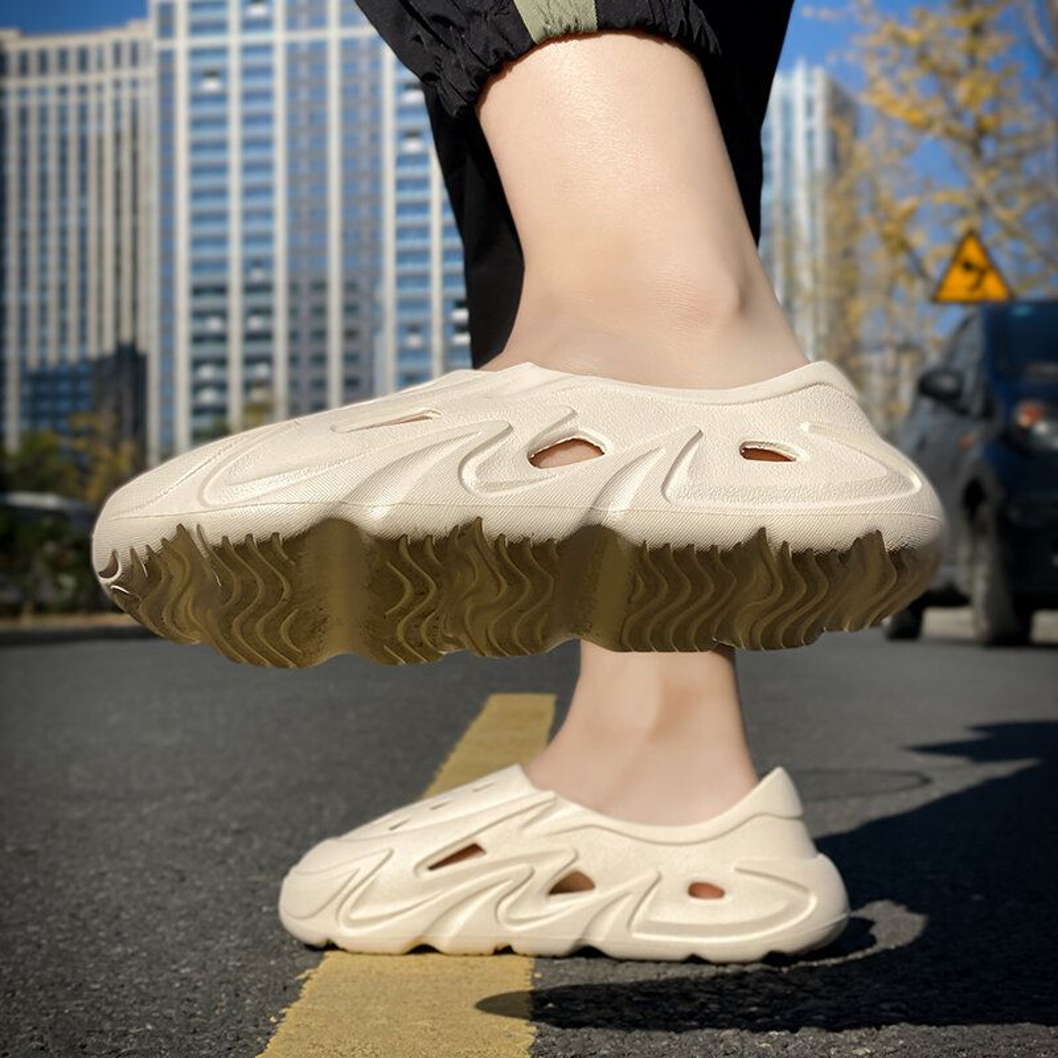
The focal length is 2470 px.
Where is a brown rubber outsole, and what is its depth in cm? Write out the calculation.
Pixel: (504, 591)
Edge pixels: (114, 598), (927, 585)
Apparent size = √((927 - 114)² + (598 - 585)²) = 813 px
Actual size ≈ 27.6 cm
Depth = focal length · actual size / apparent size = 2470 · 27.6 / 813 = 83.9 cm
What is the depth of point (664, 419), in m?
0.87
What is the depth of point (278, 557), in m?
0.81
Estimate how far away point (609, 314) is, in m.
0.94
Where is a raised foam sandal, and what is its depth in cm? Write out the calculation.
Pixel: (530, 534)
Edge pixels: (94, 548), (934, 501)
Apparent size = √((934 - 94)² + (548 - 501)²) = 841 px
Actual size ≈ 28.4 cm
Depth = focal length · actual size / apparent size = 2470 · 28.4 / 841 = 83.4 cm
